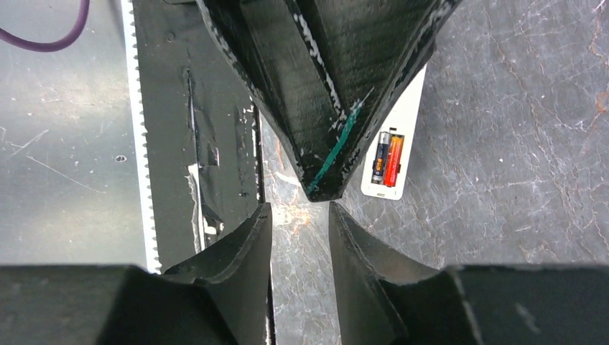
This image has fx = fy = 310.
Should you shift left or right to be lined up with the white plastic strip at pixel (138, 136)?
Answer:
left
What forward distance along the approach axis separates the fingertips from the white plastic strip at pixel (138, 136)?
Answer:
approx. 14.7 centimeters
